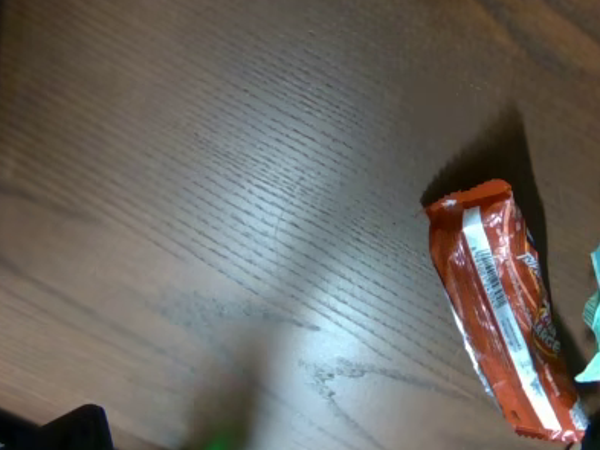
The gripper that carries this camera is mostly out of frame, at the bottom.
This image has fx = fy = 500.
By how much, and which way, is the packet at (484, 255) off to the side of the gripper (meters)? Round it. Right: 0.07 meters
Question for the scene: gripper goes 0.1 meters ahead in its facing direction — is the packet at (484, 255) still beyond it? Yep
